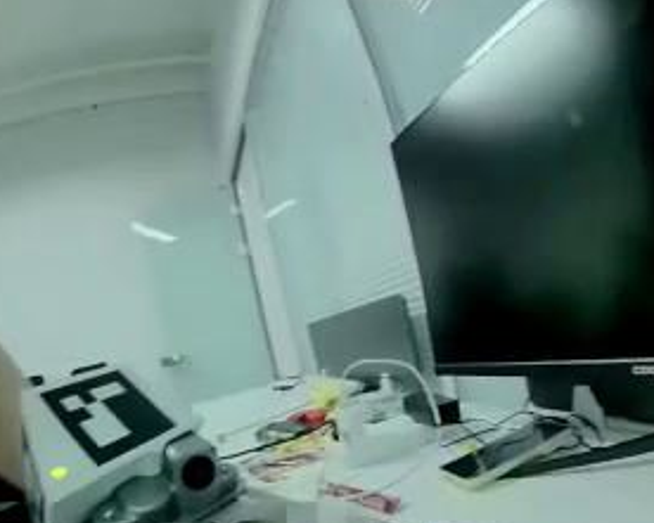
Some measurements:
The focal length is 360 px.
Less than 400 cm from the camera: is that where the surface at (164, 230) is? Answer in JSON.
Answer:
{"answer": true}
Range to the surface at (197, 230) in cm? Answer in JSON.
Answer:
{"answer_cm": 282}
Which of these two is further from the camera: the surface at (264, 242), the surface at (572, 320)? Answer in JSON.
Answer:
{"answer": "surface at (264, 242)"}
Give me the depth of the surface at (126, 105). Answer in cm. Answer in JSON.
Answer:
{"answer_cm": 287}
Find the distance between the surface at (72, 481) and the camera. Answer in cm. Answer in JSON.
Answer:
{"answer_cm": 10}
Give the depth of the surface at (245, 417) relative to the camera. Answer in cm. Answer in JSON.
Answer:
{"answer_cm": 93}
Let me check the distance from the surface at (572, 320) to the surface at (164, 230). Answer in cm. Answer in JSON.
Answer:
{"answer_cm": 289}
